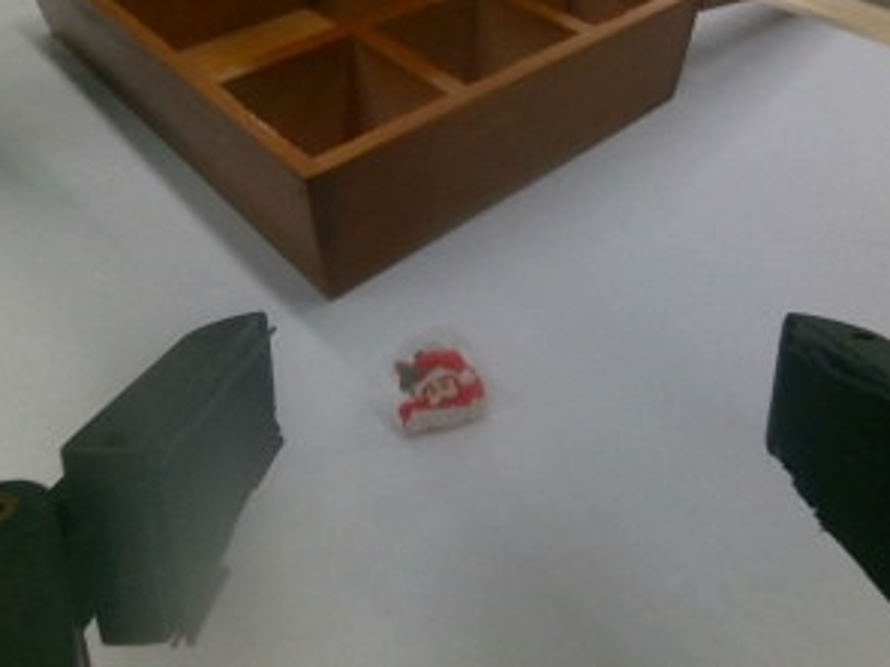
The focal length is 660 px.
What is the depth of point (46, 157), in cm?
27.0
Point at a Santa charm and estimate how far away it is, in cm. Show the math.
Position in the image: (443, 386)
Endpoints: (408, 394), (479, 380)
Size in the image = √((479 - 408)² + (394 - 380)²) = 72 px
Physical size ≈ 1.9 cm
Distance = focal length · physical size / size in the image = 660 · 1.9 / 72 = 17.4 cm
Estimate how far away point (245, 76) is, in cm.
21.7
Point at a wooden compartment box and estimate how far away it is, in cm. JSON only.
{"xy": [368, 82], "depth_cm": 24.1}
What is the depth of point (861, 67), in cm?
32.0
